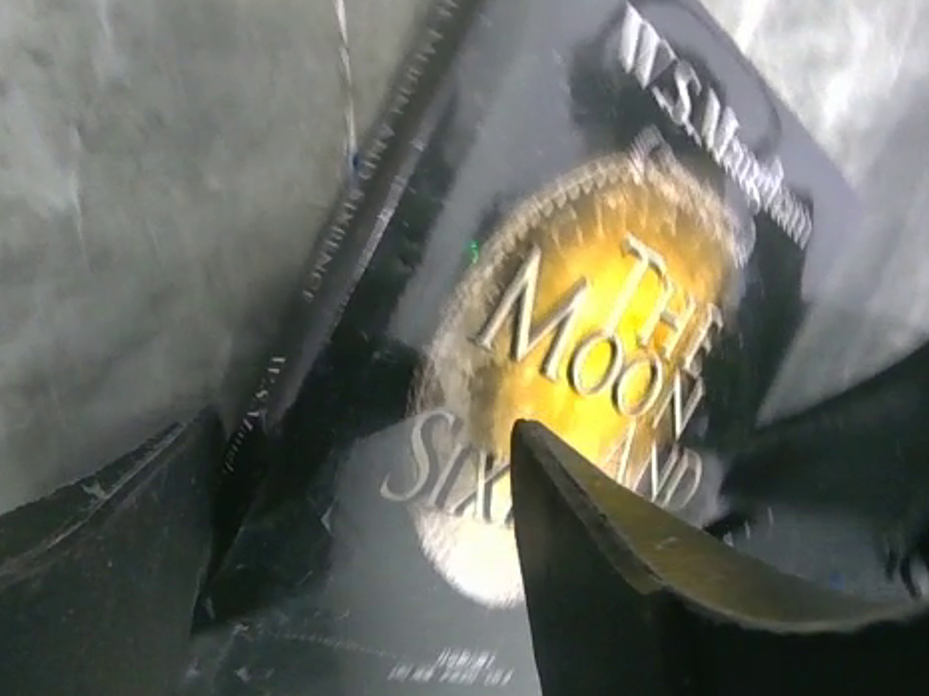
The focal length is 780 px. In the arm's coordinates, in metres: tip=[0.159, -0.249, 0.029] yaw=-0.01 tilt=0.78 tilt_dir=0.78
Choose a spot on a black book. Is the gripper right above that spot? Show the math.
Black book: at (587, 230)
Where the gripper would land: (360, 429)
Gap right in the image ≈ 0.054 m
Gap up in the image ≈ 0.034 m
Image right, in the arm's axes = (cos(yaw), sin(yaw)) = (cos(-0.01), sin(-0.01)) = (1.000, -0.010)
Image up, in the arm's axes = (-sin(yaw), cos(yaw)) = (0.010, 1.000)
Move = gap right · image right + gap up · image up = 0.054 · (1.000, -0.010) + 0.034 · (0.010, 1.000) = (0.054, 0.033) m
Target = tip + move = (0.159, -0.249) + (0.054, 0.033) = (0.213, -0.216) m
Distance to move = √(0.054² + 0.033²) = 0.063 m
Lined up (within 0.02 m)? 0.063 ≥ 0.02, so no
